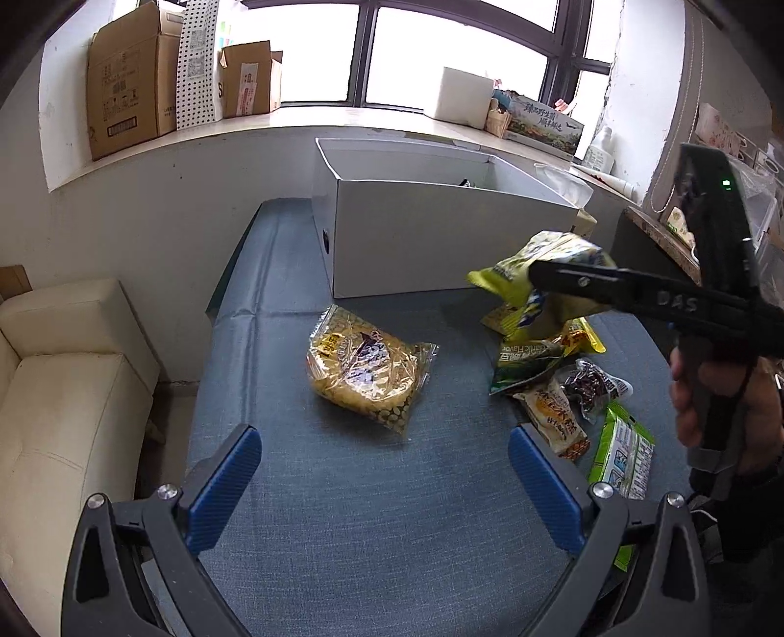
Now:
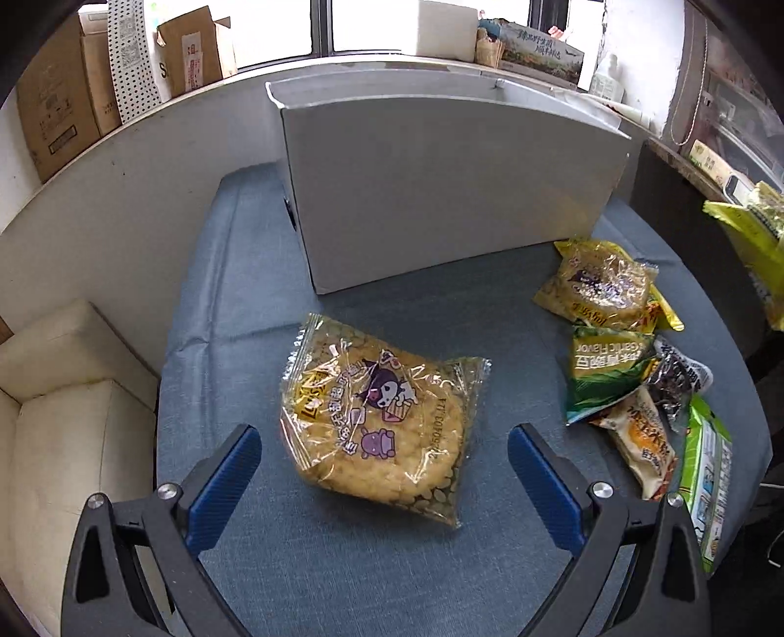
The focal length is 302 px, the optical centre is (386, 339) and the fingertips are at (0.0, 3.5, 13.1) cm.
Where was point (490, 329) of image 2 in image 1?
[446, 333]
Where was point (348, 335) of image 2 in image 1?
[353, 319]
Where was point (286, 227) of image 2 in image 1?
[315, 250]
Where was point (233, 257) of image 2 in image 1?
[274, 263]
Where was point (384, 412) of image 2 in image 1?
[369, 361]
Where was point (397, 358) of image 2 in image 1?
[381, 335]
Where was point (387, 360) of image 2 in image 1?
[375, 335]
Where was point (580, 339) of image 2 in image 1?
[505, 343]
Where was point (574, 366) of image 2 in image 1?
[499, 359]
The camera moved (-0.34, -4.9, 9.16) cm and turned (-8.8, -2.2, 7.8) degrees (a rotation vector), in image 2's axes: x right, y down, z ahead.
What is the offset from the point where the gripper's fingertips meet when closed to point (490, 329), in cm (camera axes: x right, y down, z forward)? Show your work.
Match in image 1: (446, 333)
Lens distortion: small
Without the rotation = (446, 333) rotated by (8.8, 2.2, -7.8) degrees = (455, 277)
Parallax in y = 277 - 329 = -52 px
Pixels from centre = 277 - 339 = -62 px
Depth = (focal length × move down - pixels from centre × move ahead) / parallax = (302 × (-4.9) - (-62) × 9.16) / (-52) = (-1479.8 - (-567.92)) / (-52) = -911.88 / (-52) = 17.5 cm
Right of the camera ≈ 6.3 cm
Down from the camera ≈ -0.6 cm
Offset = (right, down, depth) - fingertips = (6.3, -0.6, 17.5) - (0.0, 3.5, 13.1) = (6.3, -4.1, 4.4) cm
Is that point where the fingertips would close? no
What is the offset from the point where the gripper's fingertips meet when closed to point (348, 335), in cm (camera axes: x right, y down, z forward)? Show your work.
Match in image 1: (353, 319)
Lens distortion: small
Without the rotation = (353, 319) rotated by (8.8, 2.2, -7.8) degrees = (358, 276)
Parallax in y = 276 - 335 = -59 px
Pixels from centre = 276 - 339 = -63 px
Depth = (focal length × move down - pixels from centre × move ahead) / parallax = (302 × (-4.9) - (-63) × 9.16) / (-59) = (-1479.8 - (-577.08)) / (-59) = -902.72 / (-59) = 15.3 cm
Right of the camera = (x - centre x) × depth / focal length = (348 - 386) × 15.3 / 302 = -1.9 cm
Down from the camera = (y - centre y) × depth / focal length = (335 - 339) × 15.3 / 302 = -0.2 cm
Offset = (right, down, depth) - fingertips = (-1.9, -0.2, 15.3) - (0.0, 3.5, 13.1) = (-1.9, -3.7, 2.2) cm
Is that point where the fingertips would close? no
